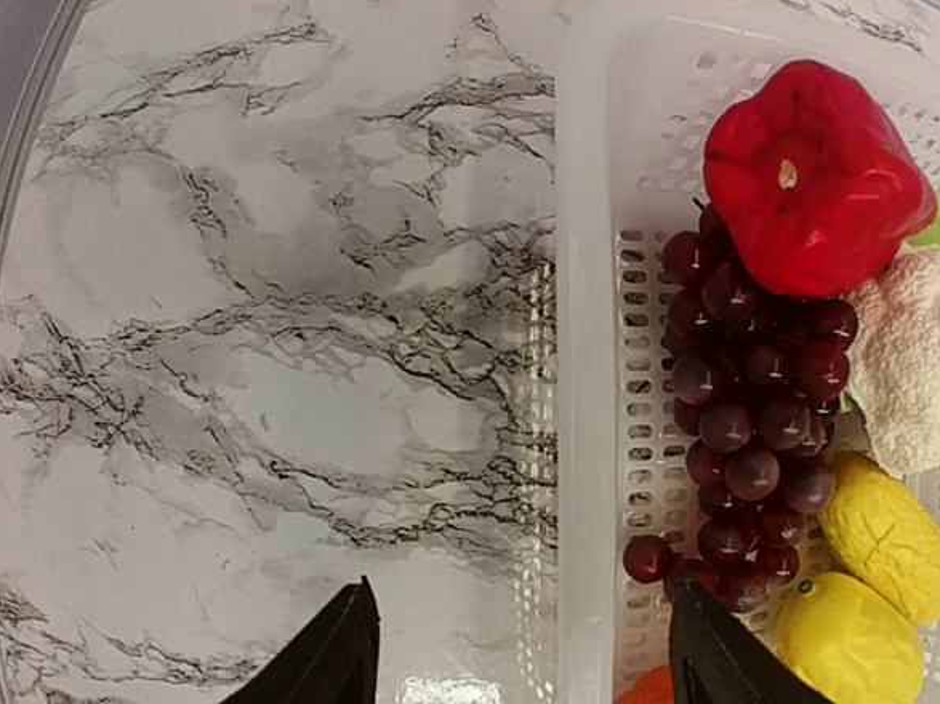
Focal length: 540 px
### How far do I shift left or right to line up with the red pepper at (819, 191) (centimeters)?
8.7 centimeters right

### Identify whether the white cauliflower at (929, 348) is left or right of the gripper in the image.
Right

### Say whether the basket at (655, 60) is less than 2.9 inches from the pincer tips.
No

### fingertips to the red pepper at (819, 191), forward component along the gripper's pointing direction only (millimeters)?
~80 millimeters

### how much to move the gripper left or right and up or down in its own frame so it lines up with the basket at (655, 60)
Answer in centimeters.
4.1 centimeters right, 10.1 centimeters up

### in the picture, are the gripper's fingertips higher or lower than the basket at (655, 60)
Lower

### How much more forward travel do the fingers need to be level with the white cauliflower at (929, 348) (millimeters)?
~77 millimeters

